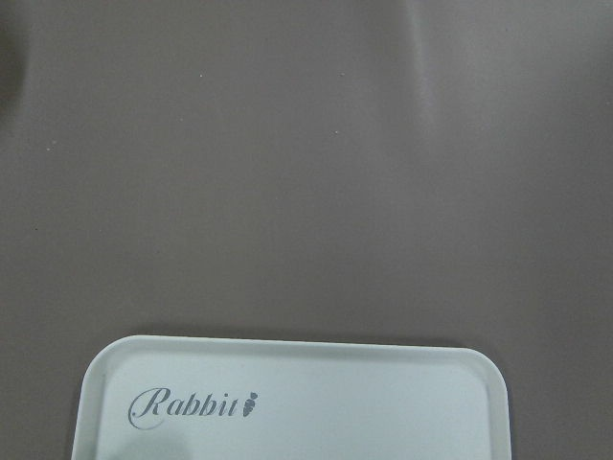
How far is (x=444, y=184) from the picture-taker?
390mm

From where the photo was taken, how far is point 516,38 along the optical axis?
0.443 meters

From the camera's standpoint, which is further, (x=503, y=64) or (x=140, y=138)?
(x=503, y=64)

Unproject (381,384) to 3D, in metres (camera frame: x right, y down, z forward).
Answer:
(0.057, 0.115, 0.338)

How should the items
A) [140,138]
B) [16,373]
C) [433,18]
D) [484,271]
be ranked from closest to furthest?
[16,373]
[140,138]
[484,271]
[433,18]

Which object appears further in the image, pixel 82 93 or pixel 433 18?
pixel 433 18

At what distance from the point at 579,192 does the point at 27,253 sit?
467 millimetres

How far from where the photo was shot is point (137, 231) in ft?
1.103

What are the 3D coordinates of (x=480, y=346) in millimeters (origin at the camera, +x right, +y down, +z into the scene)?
(140, 92, 360)

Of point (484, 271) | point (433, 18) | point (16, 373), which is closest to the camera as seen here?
point (16, 373)

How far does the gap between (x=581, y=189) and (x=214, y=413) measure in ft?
1.235

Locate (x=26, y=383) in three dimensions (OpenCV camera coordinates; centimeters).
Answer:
(-19.0, 10.2, 30.0)

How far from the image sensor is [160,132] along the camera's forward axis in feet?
1.173

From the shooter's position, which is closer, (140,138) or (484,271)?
(140,138)

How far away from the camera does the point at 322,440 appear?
12.66 inches

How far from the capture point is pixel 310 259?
13.92 inches

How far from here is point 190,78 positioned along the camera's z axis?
1.223ft

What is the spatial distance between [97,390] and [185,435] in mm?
67

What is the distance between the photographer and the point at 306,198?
0.365 meters

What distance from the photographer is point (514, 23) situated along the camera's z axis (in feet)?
1.468

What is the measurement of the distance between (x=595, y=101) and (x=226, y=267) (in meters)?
0.396

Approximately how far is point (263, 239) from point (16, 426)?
0.209 meters

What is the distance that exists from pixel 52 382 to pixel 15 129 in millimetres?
191
